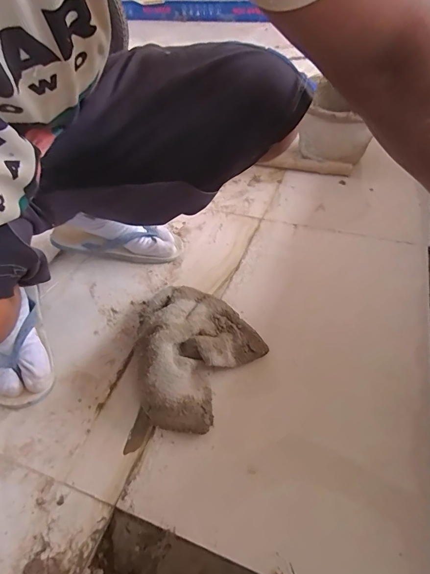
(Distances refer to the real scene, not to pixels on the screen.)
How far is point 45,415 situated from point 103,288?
0.246 m

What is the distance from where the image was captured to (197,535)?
37.7cm

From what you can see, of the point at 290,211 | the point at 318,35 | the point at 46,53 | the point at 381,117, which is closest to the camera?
the point at 46,53

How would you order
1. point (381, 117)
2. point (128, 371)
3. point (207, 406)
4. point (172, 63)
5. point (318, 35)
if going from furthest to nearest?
point (128, 371), point (207, 406), point (172, 63), point (381, 117), point (318, 35)

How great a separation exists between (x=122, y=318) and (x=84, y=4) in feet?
1.510

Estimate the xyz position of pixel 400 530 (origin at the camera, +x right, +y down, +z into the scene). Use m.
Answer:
(0.294, 0.385, 0.566)

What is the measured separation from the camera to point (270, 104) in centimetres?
39.0

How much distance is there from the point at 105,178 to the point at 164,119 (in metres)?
0.103

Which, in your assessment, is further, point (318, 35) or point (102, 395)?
point (102, 395)

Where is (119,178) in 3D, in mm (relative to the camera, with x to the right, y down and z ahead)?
(-121, -137, 454)

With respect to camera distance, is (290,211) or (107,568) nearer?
(107,568)

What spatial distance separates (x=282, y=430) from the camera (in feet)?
2.547

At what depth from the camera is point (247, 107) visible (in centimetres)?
38.7

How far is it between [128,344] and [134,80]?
0.362 m

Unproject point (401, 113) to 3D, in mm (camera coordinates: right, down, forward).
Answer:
(135, -126, 259)

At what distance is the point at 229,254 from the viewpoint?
723 millimetres

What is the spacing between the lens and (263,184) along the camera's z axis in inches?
36.01

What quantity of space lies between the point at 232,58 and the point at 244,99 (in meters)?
0.048

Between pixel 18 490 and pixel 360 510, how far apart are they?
541mm

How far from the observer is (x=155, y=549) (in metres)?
0.372

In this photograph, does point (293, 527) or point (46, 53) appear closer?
point (46, 53)

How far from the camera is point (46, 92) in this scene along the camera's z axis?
0.245m

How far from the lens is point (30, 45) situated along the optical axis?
0.205 m
